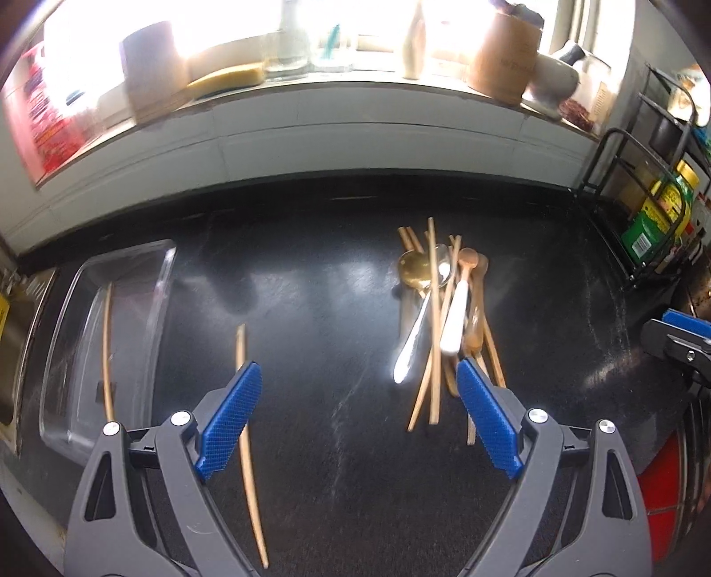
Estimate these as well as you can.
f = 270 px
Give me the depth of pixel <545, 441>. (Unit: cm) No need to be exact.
5 cm
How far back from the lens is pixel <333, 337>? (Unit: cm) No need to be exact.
27 cm
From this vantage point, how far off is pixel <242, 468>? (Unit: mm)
185 mm
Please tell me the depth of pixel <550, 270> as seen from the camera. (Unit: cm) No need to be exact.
33 cm
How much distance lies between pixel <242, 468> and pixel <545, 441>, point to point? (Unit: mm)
231 mm
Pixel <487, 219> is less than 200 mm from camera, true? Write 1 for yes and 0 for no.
0
